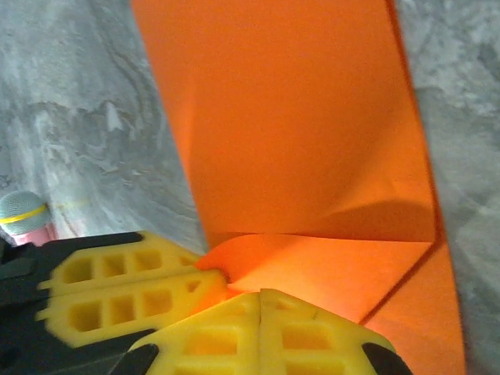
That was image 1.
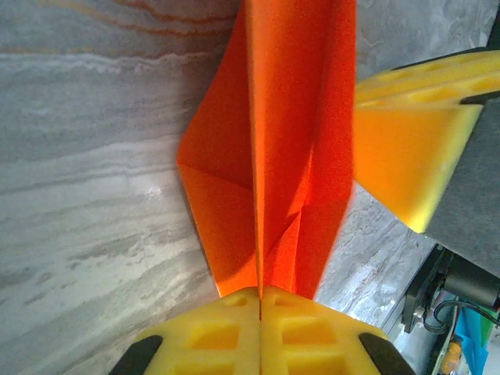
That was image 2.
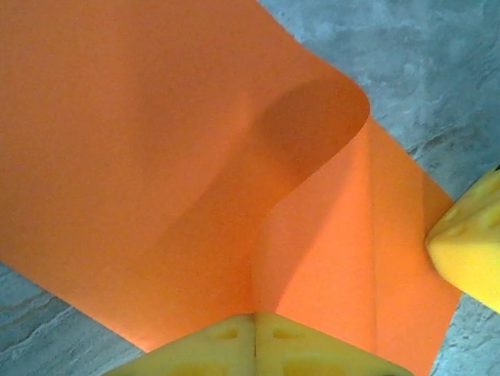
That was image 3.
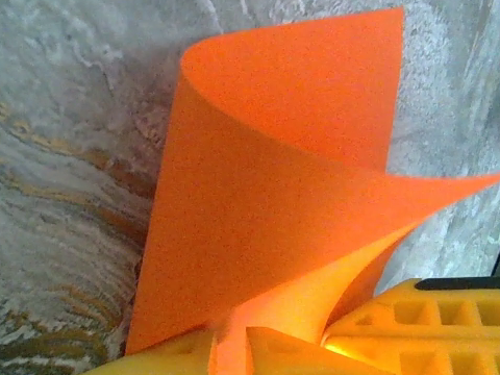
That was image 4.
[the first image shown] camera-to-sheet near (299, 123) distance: 96 mm
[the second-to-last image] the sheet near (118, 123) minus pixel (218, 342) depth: 26 mm
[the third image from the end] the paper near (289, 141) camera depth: 92 mm
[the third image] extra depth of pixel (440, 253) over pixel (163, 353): 63 mm
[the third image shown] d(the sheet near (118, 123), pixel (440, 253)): 109 mm
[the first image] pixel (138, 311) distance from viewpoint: 117 mm
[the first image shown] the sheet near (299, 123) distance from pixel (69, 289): 99 mm
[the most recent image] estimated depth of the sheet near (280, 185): 88 mm
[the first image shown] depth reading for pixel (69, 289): 119 mm
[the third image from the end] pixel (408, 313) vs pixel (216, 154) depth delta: 244 mm
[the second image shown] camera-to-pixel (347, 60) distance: 86 mm
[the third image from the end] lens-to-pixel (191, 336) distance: 66 mm
